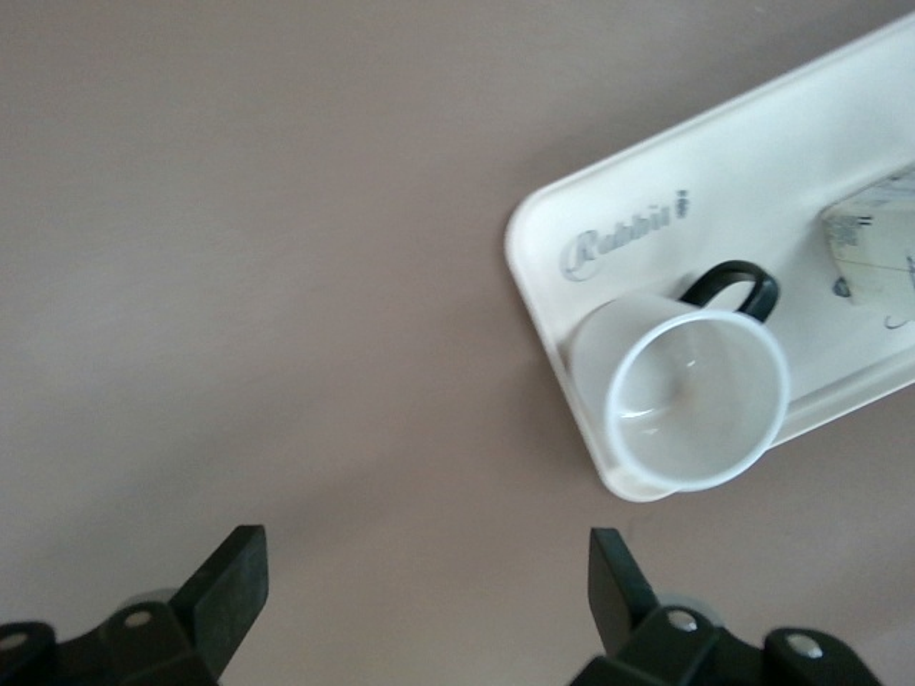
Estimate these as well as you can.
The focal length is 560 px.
Is a small leftward camera yaw a good way to centre the tray at x=735, y=185?
No.
Compared with the cup at x=681, y=379, does the black handle at x=732, y=272 have more room between it and the photo's bottom edge?
Yes.
